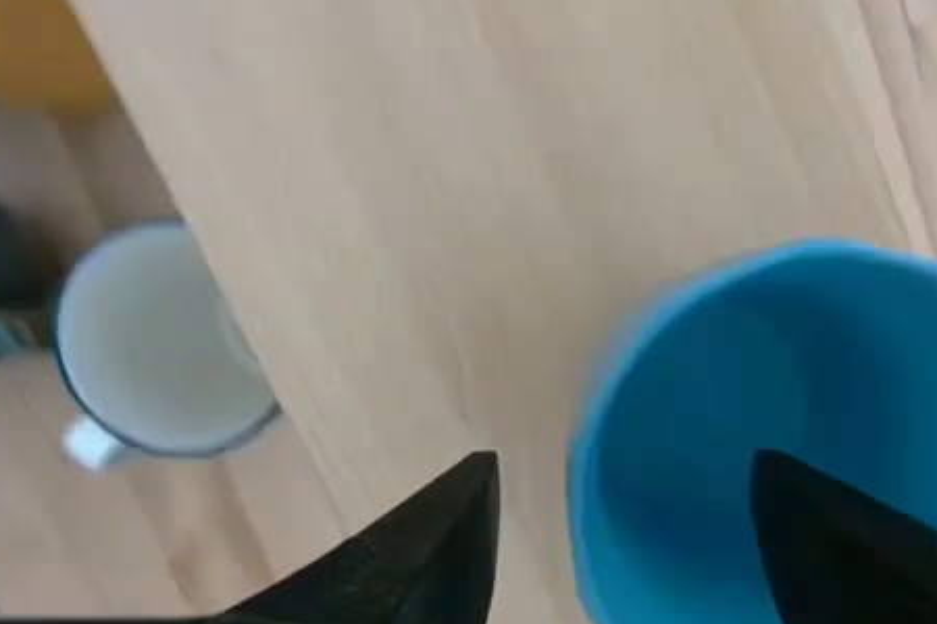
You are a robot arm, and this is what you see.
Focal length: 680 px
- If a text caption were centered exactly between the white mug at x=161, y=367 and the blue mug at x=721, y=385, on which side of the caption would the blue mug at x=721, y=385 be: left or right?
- Right.
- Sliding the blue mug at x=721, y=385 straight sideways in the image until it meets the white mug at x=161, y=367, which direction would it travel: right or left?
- Left.
